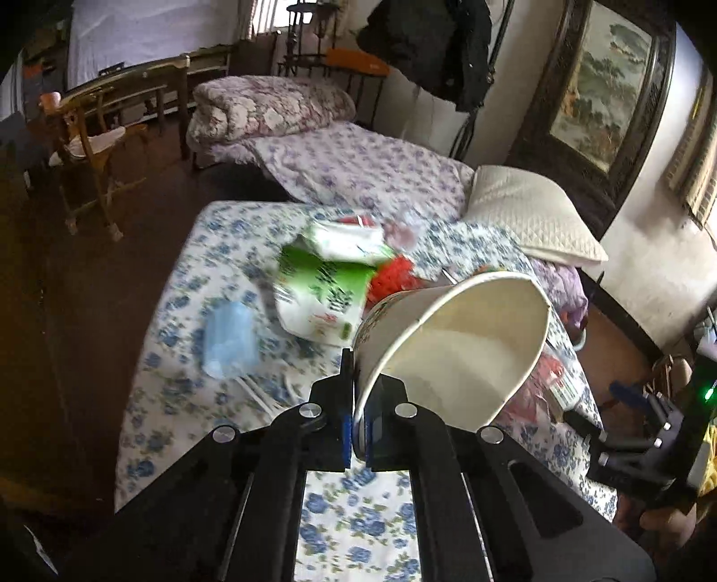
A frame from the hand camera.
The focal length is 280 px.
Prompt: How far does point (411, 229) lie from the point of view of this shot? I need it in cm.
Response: 31.1

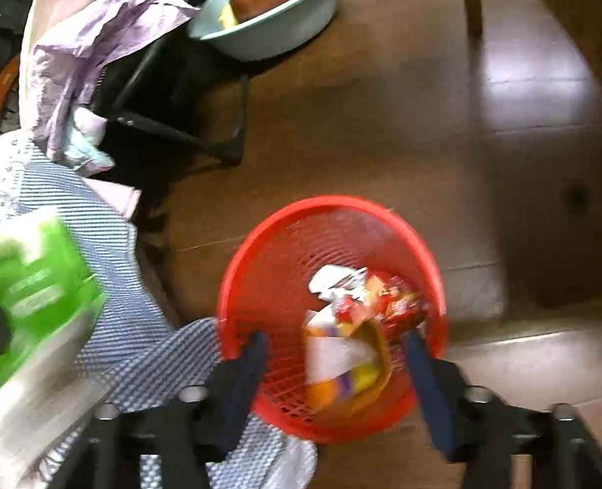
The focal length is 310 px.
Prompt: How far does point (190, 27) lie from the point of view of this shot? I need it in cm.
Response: 54.5

